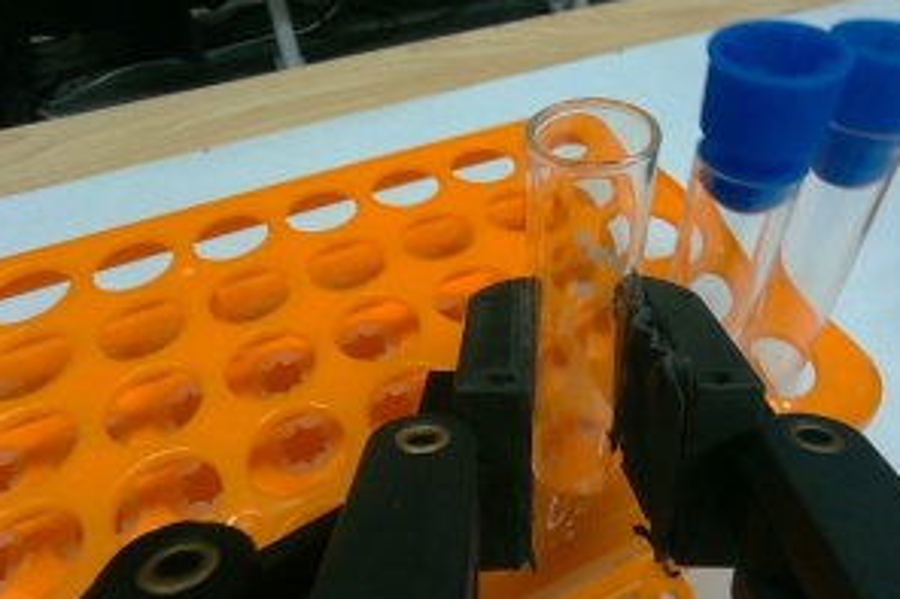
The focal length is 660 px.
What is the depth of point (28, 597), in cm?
10.6
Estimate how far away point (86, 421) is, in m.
0.125
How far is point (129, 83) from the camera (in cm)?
159.7
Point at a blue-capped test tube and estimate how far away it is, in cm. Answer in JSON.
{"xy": [779, 62], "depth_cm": 7.9}
